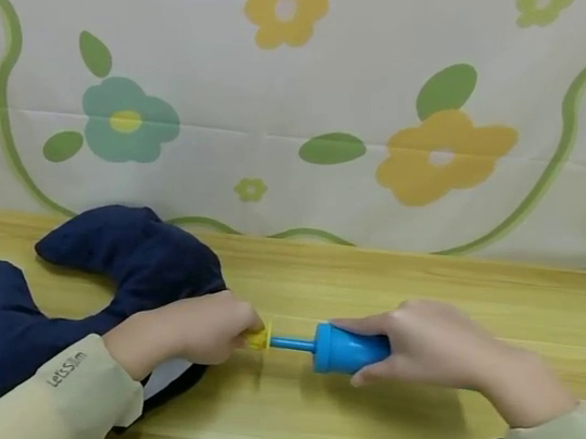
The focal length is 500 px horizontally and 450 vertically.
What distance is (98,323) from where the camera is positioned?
1.559 feet

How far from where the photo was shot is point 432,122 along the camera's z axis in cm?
61.7

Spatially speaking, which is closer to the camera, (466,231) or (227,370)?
(227,370)

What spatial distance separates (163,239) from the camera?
54.7 cm

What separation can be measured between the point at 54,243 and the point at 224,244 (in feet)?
0.754

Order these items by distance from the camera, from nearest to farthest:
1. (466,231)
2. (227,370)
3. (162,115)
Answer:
(227,370)
(162,115)
(466,231)

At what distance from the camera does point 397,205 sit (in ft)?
2.277

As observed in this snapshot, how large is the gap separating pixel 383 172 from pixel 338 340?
26.8cm

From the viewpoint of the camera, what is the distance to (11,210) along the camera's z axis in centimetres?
65.7

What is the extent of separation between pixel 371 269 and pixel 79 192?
414 mm

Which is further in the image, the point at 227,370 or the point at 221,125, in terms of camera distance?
the point at 221,125

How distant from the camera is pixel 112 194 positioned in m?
0.655

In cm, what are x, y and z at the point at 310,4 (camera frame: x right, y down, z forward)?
(1.5, -23.2, 51.4)

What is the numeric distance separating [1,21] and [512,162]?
0.609 metres

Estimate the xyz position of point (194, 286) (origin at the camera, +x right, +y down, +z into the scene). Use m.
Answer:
(-0.106, 0.081, 0.538)

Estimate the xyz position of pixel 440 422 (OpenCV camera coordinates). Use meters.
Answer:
(0.144, 0.223, 0.525)

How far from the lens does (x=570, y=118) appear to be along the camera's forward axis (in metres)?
0.633

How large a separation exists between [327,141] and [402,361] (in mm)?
303

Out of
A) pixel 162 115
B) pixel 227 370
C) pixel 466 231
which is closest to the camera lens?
pixel 227 370

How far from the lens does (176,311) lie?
0.393 meters

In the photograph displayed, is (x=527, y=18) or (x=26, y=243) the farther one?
(x=26, y=243)

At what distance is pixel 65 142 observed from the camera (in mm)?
604

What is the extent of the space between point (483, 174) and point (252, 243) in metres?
0.301
